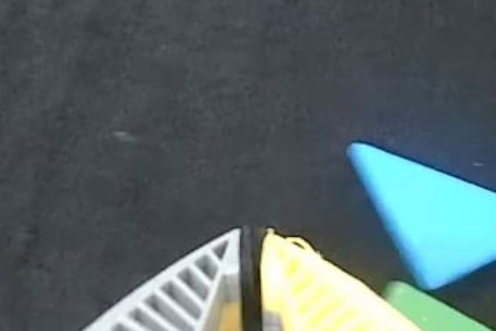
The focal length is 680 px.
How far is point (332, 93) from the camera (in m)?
0.153
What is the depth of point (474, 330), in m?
0.138
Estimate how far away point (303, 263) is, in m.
0.121
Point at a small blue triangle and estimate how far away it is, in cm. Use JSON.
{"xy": [450, 227], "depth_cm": 13.8}
